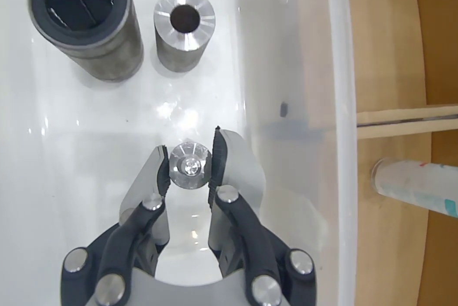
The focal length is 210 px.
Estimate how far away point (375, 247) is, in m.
0.221
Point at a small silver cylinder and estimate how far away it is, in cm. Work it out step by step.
Location: (184, 16)
Opposite edges: (155, 32), (215, 26)
Span in pixels = sqrt((215 - 155)^2 + (32 - 26)^2) = 60 px
Actual span ≈ 3.7 cm
Depth = focal length * actual span / span in pixels = 210 * 3.7 / 60 = 12.9 cm
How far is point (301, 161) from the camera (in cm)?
12.6
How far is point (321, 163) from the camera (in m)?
0.109
